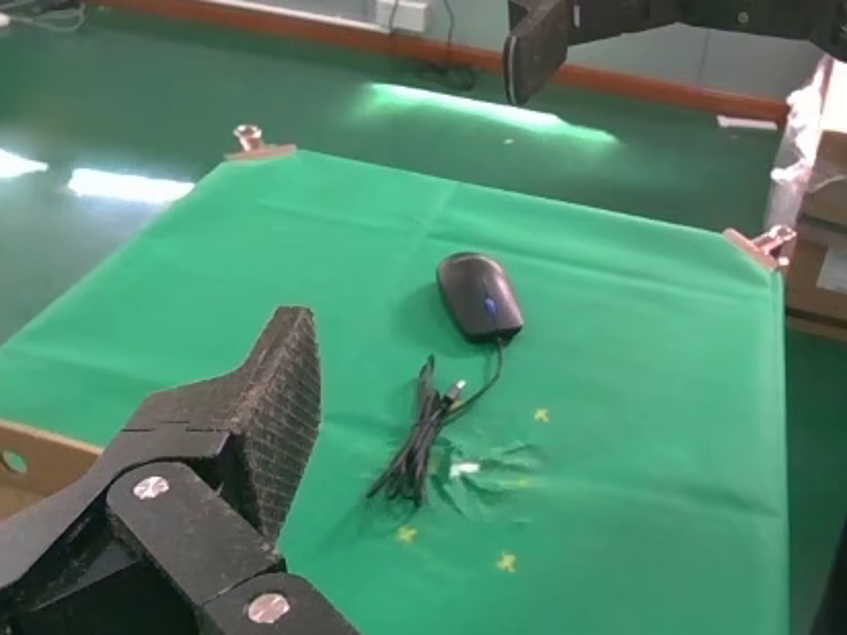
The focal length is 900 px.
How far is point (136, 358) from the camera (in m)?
0.693
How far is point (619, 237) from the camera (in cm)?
89.3
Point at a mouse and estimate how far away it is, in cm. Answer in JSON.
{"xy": [477, 292], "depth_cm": 75.3}
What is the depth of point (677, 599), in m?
0.551
